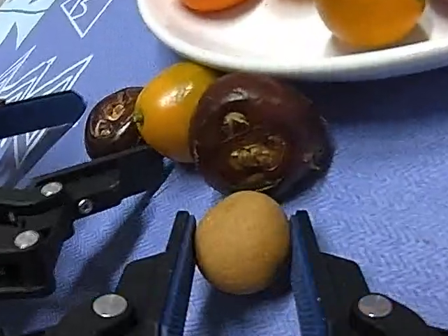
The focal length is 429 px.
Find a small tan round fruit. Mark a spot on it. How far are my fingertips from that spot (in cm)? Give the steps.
Where the fingertips would meet: pixel (243, 237), depth ~ 12.9 cm
Small tan round fruit: pixel (241, 251), depth ~ 11.1 cm
Forward = object depth - fingertip depth = 11.1 - 12.9 = -1.8 cm
Right of the fingertips ~ -0.1 cm
Down from the fingertips ~ -0.1 cm
Distance = sqrt(forward**2 + right**2 + down**2) = sqrt((-1.8)**2 + (-0.1)**2 + (-0.1)**2) = 1.8 cm
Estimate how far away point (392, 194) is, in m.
0.12
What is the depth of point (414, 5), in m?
0.12
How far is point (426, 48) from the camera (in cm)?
10.5
